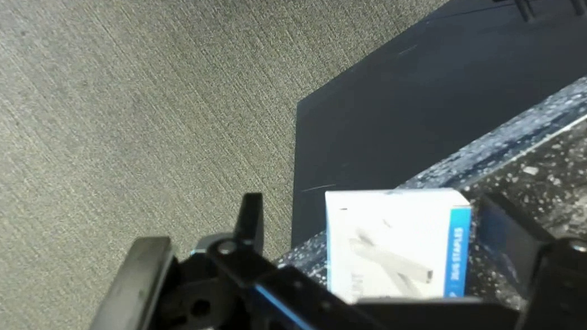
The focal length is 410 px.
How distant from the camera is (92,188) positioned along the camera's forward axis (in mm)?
1081

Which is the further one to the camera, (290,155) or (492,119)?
(290,155)

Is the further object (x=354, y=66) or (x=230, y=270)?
(x=354, y=66)

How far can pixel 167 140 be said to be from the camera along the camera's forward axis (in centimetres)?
103.9

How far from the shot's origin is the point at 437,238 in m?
0.16

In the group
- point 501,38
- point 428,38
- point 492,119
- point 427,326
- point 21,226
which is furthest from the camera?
point 21,226

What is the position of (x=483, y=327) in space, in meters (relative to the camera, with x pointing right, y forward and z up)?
(0.041, 0.088, -0.035)

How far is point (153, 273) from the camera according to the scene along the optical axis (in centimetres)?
10.3

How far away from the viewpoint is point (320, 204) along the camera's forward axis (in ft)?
0.98

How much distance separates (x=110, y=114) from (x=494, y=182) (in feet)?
3.34

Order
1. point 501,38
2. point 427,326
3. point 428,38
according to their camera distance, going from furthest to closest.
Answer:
point 428,38 > point 501,38 > point 427,326

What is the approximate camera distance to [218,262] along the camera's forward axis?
0.11m

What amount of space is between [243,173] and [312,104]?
0.35m

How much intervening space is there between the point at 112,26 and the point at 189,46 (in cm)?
18.4

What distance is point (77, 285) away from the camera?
1.16 meters

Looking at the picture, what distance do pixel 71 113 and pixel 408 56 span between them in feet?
2.74

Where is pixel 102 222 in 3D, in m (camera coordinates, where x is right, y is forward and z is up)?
(-0.510, 1.106, -0.154)

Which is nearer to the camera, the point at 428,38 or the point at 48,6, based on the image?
the point at 428,38

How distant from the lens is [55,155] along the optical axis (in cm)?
106.0

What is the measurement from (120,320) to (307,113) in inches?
25.27

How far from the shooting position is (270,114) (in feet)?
3.32

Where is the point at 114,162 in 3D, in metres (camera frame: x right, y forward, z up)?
(-0.457, 1.060, 0.007)

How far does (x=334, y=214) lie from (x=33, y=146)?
1.11 meters
